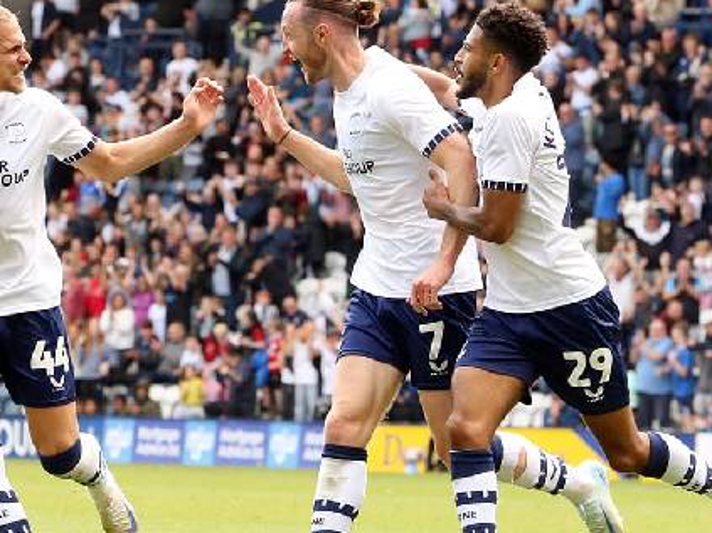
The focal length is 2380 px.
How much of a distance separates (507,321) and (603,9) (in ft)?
71.4

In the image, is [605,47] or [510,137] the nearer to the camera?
[510,137]

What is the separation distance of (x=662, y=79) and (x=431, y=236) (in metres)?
19.7

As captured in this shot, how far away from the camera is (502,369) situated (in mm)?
10072

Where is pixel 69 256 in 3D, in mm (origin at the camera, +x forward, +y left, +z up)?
(32997, 3968, 140)

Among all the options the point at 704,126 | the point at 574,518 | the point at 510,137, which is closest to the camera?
the point at 510,137

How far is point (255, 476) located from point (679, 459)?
52.3 ft

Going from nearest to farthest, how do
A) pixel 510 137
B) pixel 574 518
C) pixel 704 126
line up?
pixel 510 137 < pixel 574 518 < pixel 704 126

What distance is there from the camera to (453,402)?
10231 millimetres

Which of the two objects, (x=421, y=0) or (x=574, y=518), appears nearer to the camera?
(x=574, y=518)

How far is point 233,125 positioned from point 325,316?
5.41 meters

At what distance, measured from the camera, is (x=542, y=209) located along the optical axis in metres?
10.2

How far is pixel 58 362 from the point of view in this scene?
34.8 ft

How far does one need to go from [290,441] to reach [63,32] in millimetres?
12106

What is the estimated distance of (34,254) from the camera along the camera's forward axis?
416 inches

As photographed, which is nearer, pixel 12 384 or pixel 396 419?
pixel 12 384

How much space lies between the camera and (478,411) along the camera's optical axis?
32.9ft

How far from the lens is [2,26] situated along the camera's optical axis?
33.9 feet

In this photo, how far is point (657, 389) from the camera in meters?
27.2

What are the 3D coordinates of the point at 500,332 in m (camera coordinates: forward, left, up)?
(10.17, -0.62, -0.28)

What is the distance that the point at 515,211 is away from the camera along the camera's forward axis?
32.8 ft

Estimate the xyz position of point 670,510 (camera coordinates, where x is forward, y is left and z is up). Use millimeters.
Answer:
(21067, -2776, -2153)

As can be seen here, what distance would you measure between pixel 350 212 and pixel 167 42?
797 centimetres
